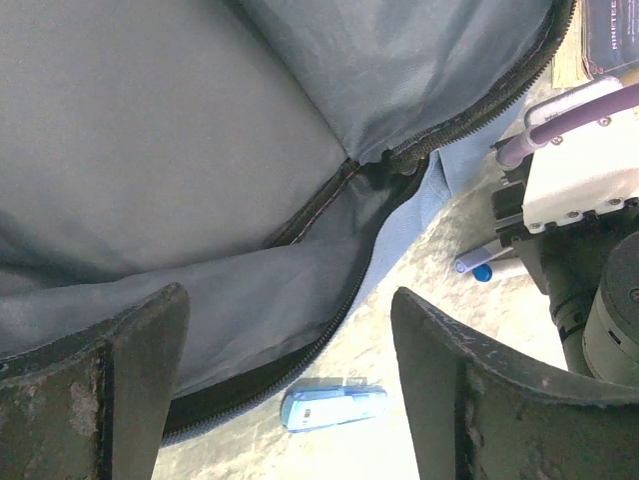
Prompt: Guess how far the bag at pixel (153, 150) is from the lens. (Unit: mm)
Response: Around 184 mm

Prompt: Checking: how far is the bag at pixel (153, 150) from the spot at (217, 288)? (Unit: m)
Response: Around 0.068 m

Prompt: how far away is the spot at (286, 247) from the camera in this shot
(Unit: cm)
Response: Around 21.9 cm

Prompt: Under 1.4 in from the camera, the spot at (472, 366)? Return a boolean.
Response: False

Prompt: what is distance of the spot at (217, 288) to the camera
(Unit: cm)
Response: Around 20.0 cm

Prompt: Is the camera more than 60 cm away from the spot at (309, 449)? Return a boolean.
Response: False

